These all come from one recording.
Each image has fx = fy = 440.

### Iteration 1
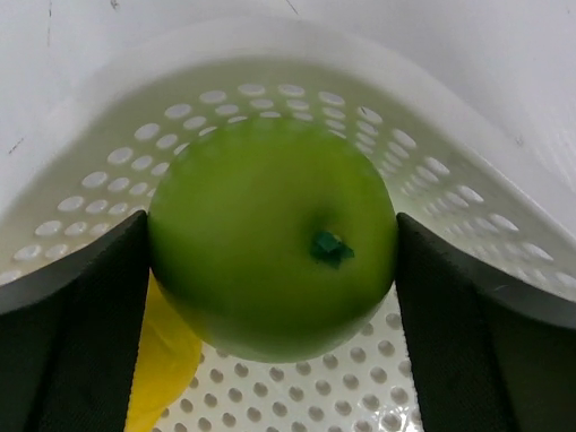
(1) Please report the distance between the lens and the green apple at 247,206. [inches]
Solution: Its depth is about 4.4 inches.
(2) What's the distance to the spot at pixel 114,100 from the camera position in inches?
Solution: Depth: 4.5 inches.
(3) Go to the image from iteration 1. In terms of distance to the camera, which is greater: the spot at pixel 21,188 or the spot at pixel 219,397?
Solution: The spot at pixel 219,397 is more distant.
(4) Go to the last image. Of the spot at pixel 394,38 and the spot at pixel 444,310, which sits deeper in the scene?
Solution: Farther: the spot at pixel 394,38

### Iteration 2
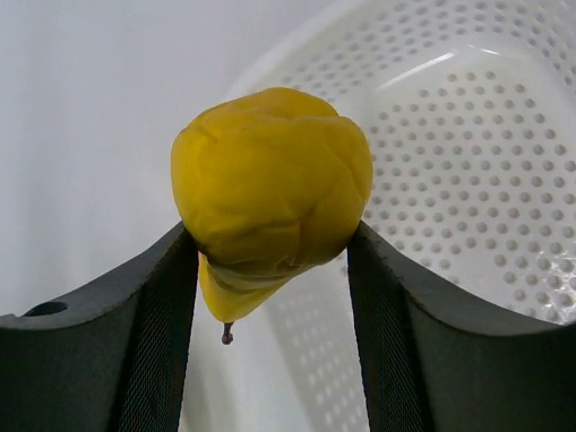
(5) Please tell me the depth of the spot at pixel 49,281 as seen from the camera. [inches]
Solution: Somewhere near 18.0 inches.
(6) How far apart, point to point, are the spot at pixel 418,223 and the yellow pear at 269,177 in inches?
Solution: Estimated: 9.1 inches.
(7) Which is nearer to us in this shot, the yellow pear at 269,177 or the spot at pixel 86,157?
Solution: Closer: the yellow pear at 269,177
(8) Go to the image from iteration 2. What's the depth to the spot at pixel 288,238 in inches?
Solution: 4.8 inches, roughly.

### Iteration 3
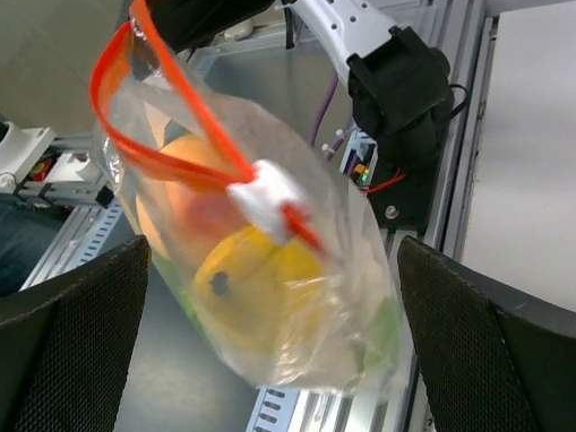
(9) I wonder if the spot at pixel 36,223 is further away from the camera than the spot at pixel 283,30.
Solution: Yep.
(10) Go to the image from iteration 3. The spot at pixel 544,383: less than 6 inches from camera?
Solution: Yep.
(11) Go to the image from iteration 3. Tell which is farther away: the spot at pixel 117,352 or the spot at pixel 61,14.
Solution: The spot at pixel 61,14 sits farther back.
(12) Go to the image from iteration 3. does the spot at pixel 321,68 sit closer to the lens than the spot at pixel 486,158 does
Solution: Nope.
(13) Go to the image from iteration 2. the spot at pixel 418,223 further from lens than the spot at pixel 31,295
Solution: Nope.
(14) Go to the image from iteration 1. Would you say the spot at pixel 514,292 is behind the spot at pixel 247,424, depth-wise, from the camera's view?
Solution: Nope.
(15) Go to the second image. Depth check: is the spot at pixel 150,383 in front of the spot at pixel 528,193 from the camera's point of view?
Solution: Yep.
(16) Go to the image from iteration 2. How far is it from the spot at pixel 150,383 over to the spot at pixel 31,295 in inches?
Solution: ~17.7 inches
